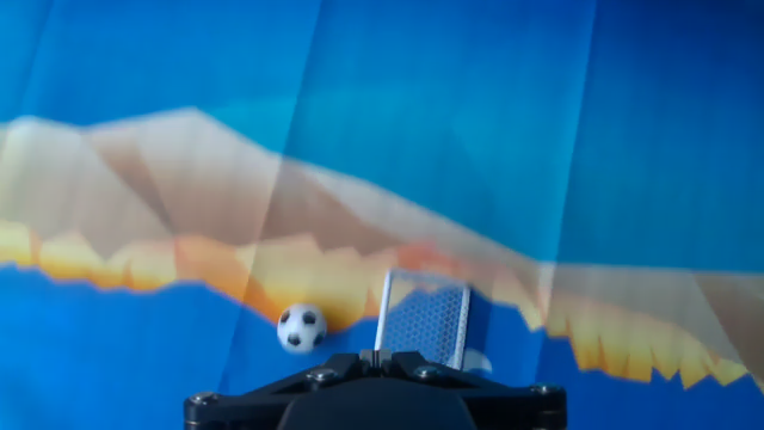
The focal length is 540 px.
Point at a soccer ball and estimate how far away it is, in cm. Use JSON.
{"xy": [301, 329], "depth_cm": 36.1}
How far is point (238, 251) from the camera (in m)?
0.40
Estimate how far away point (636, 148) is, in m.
0.41
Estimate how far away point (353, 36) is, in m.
0.42
